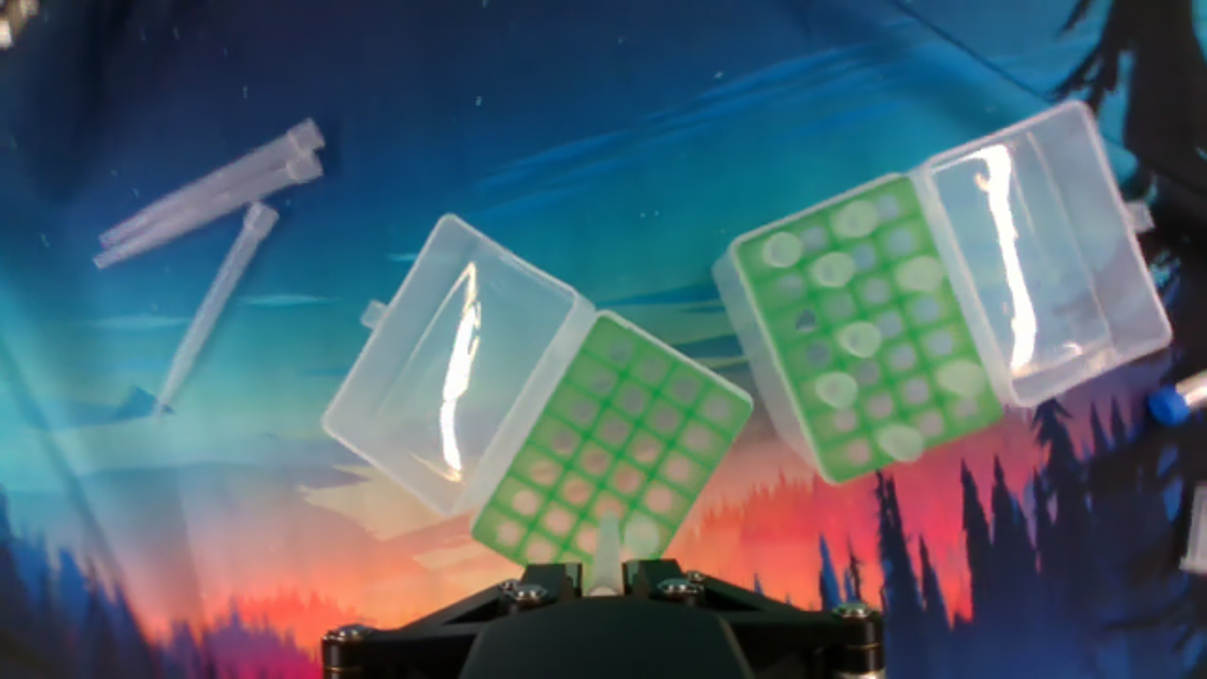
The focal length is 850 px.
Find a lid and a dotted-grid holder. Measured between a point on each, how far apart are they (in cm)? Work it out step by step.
Lid: pixel (483, 323), depth ≈ 52.8 cm
Dotted-grid holder: pixel (644, 417), depth ≈ 39.6 cm
Gap in the image plane ≈ 10.6 cm
Depth gap = 52.8 - 39.6 = 13.2 cm
Total distance = sqrt(gap in the image plane^2 + depth gap^2) = sqrt(10.6^2 + 13.2^2) = 16.9 cm
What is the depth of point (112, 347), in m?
0.53
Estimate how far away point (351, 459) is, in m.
0.53
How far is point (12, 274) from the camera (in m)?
0.52
